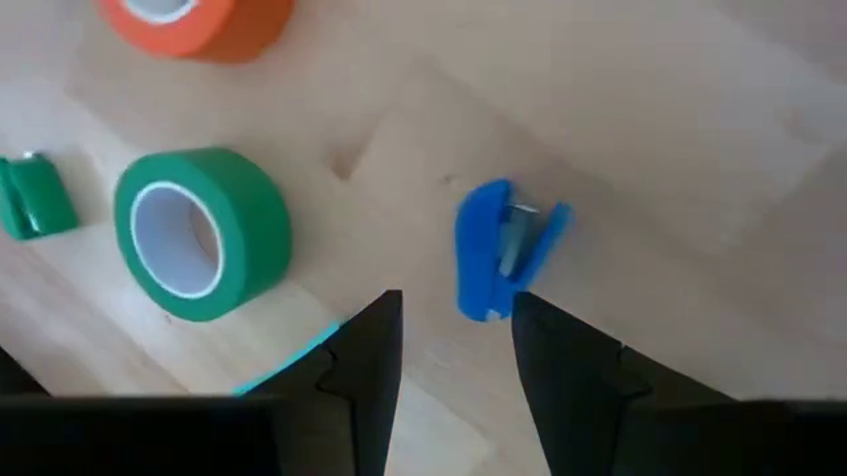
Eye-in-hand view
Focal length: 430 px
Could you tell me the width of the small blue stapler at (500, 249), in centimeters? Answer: About 2.6 cm across.
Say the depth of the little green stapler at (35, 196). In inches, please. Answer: 7.5 in or so.
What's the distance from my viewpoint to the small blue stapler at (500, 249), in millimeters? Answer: 118 mm or so.
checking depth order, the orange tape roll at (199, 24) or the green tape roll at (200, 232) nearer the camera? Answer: The orange tape roll is nearer.
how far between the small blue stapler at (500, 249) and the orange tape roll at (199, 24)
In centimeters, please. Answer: 10.7 cm
